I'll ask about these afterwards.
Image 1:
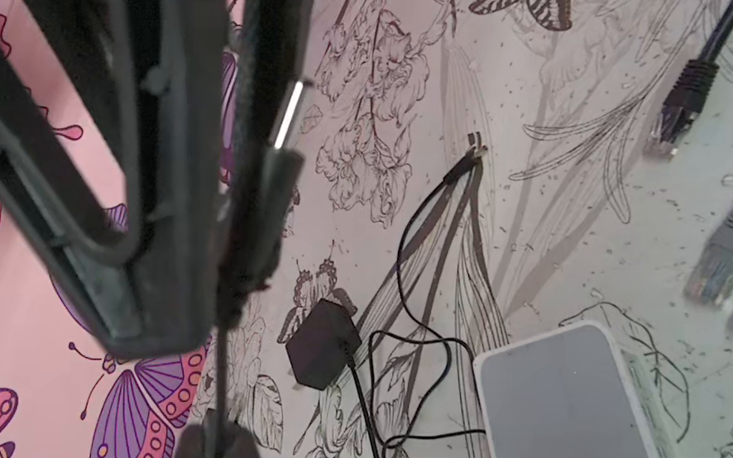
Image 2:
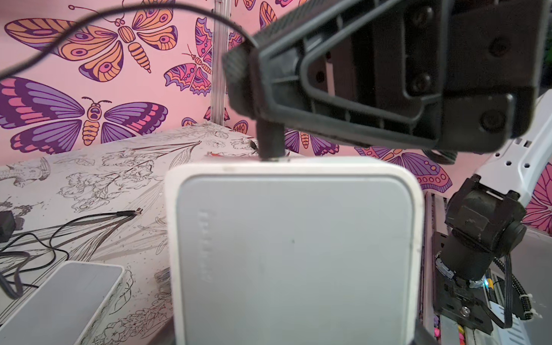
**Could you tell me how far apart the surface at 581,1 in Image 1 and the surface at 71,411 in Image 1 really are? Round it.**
53 cm or so.

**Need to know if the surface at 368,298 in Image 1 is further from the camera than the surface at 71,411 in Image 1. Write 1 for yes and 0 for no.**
0

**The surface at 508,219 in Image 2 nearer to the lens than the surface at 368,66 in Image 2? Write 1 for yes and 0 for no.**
0

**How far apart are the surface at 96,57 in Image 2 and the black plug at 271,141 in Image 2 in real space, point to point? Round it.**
Close to 69 cm.

